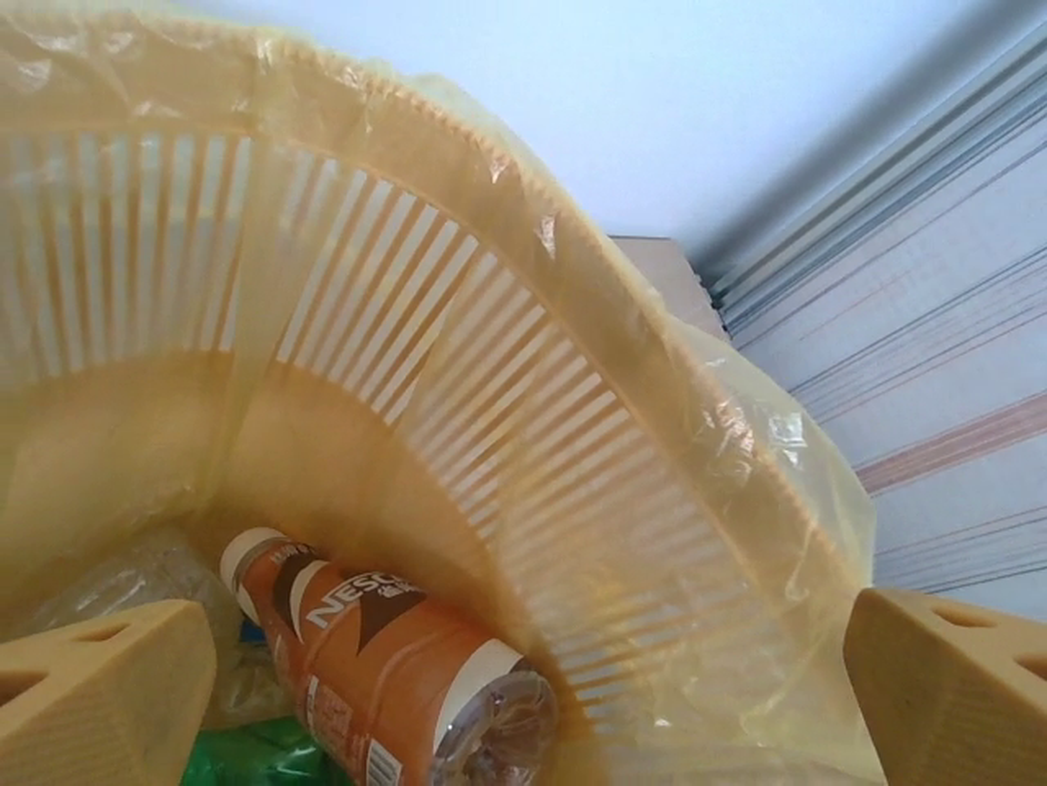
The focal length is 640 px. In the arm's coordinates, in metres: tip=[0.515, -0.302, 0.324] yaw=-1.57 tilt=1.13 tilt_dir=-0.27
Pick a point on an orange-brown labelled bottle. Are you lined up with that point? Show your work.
Orange-brown labelled bottle: at (377, 655)
Going straight down, the gripper lands at: (258, 737)
Offset right in the image ≈ 0.016 m
Offset up in the image ≈ 0.018 m
Image right, in the arm's axes = (cos(yaw), sin(yaw)) = (cos(-1.57), sin(-1.57)) = (0.001, -1.000)
Image up, in the arm's axes = (-sin(yaw), cos(yaw)) = (1.000, 0.001)
Move = offset right * image right + offset up * image up = 0.016 * (0.001, -1.000) + 0.018 * (1.000, 0.001) = (0.018, -0.016) m
Goal = tip + move = (0.515, -0.302) + (0.018, -0.016) = (0.533, -0.318) m
Distance to move = sqrt(0.018^2 + (-0.016)^2) = 0.024 m
Lined up (within 0.02 m)? 0.024 >= 0.02, so no
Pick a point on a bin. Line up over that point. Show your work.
Bin: at (491, 410)
Going straight down, the gripper lands at: (258, 737)
Offset right in the image ≈ 0.020 m
Offset up in the image ≈ 0.072 m
Image right, in the arm's axes = (cos(yaw), sin(yaw)) = (cos(-1.57), sin(-1.57)) = (0.001, -1.000)
Image up, in the arm's axes = (-sin(yaw), cos(yaw)) = (1.000, 0.001)
Move = offset right * image right + offset up * image up = 0.020 * (0.001, -1.000) + 0.072 * (1.000, 0.001) = (0.072, -0.020) m
Goal = tip + move = (0.515, -0.302) + (0.072, -0.020) = (0.587, -0.322) m
Distance to move = sqrt(0.072^2 + (-0.020)^2) = 0.075 m
Lined up before moving (within 0.02 m)? 0.075 >= 0.02, so no
